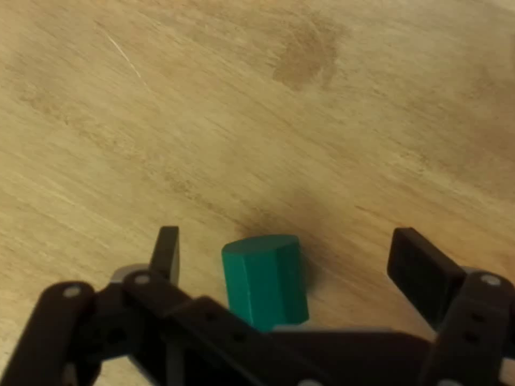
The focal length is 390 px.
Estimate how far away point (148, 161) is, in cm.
21.9
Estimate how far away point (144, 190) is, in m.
0.22
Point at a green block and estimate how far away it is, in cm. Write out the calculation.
Pixel: (262, 259)
Endpoints: (226, 288), (303, 278)
Size in pixels = sqrt((303 - 226)^2 + (288 - 278)^2) = 78 px
Actual size: about 3.6 cm
Distance from the camera = focal length * actual size / size in pixels = 390 * 3.6 / 78 = 18.0 cm
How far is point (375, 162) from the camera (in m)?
0.20
